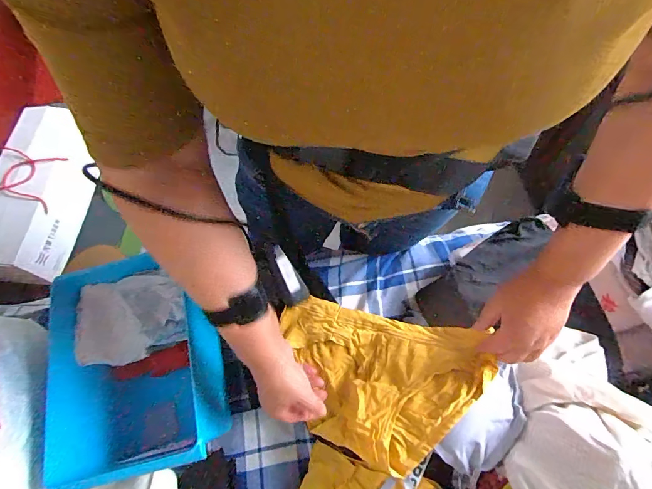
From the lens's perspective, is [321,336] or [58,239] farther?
[58,239]

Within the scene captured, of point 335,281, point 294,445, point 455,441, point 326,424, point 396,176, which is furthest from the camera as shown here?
point 335,281

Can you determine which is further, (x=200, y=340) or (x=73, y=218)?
(x=73, y=218)

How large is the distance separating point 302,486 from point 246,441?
10.4cm

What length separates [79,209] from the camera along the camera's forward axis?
3.284 ft

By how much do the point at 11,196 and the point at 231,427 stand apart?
30.79 inches

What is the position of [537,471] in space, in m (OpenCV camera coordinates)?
(0.228, 0.244, 0.380)

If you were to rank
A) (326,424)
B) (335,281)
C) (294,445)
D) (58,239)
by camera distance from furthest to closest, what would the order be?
(58,239), (335,281), (294,445), (326,424)

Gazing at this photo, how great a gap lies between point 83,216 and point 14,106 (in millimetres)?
738

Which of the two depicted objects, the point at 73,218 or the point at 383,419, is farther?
the point at 73,218

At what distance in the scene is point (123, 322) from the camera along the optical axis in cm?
51.2

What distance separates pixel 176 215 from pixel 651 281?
669 mm

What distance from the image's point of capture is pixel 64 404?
45.9cm

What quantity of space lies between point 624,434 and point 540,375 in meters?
0.133

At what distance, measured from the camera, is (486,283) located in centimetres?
55.3

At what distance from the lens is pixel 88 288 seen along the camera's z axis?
526mm

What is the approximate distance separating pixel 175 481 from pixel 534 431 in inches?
18.39

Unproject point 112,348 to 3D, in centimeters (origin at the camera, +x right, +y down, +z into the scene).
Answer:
(-29.9, 14.8, 51.1)

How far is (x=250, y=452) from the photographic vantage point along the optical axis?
0.531 m

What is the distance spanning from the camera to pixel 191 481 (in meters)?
0.490

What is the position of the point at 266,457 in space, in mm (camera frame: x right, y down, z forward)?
(-87, 318, 531)

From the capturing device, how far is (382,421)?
0.448 m

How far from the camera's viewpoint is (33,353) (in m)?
0.487
